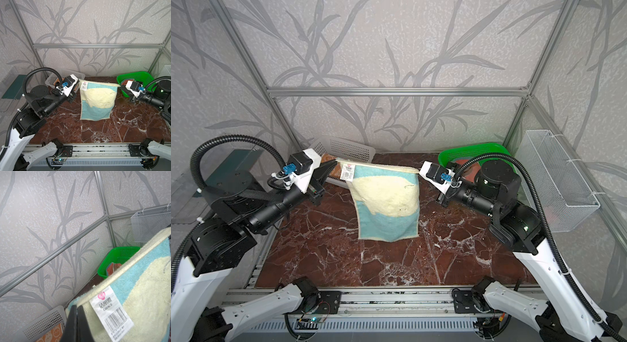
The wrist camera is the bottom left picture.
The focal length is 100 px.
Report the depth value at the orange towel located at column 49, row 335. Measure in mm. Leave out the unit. 578
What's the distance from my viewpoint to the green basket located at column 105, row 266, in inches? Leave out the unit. 33.3
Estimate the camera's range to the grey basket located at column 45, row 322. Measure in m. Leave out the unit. 0.613
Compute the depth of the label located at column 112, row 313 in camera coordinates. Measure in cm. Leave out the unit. 10.5
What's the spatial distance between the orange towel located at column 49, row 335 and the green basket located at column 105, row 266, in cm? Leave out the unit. 60.6
